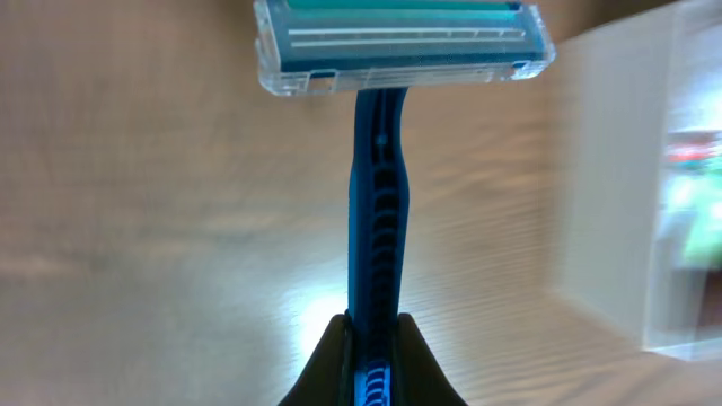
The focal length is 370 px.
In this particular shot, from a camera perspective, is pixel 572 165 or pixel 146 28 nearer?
pixel 146 28

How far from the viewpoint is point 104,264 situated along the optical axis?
0.225 metres

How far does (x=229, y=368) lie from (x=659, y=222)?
279mm

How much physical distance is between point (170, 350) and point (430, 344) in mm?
186

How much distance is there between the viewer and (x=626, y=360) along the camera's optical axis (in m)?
0.333

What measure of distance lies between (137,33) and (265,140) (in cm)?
9.3

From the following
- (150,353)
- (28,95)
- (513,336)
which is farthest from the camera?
(513,336)

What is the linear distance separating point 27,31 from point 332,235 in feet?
0.675

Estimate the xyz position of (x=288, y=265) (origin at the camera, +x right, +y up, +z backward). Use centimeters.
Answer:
(-5.1, -4.2, -25.0)

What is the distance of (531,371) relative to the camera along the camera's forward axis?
12.26 inches

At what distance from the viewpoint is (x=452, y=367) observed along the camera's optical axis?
29.3 centimetres

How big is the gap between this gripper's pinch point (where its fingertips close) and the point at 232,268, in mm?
171

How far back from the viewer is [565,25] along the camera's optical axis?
264 millimetres

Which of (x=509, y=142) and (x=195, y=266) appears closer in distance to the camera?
(x=195, y=266)

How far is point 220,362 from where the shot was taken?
251 millimetres

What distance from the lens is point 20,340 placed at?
0.729 feet

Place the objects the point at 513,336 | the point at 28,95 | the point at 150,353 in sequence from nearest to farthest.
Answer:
the point at 28,95 < the point at 150,353 < the point at 513,336

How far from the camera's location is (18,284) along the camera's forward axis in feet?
0.712

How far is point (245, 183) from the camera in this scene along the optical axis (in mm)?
235

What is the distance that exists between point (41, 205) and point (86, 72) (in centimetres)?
8.2

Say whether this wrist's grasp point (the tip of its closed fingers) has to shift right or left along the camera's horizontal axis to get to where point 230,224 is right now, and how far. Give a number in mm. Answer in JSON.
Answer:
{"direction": "left", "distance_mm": 85}

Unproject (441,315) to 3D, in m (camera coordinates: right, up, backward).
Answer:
(0.060, -0.086, -0.283)

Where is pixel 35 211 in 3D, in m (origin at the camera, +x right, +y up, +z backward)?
(-0.193, -0.004, -0.213)

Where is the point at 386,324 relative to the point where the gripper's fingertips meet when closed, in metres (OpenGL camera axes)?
(0.006, 0.008, 0.018)

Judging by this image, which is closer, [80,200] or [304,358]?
[80,200]

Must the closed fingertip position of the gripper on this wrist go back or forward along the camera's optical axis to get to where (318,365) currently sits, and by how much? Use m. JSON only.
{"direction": "back", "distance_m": 0.025}

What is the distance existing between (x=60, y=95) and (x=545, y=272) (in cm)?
35.1
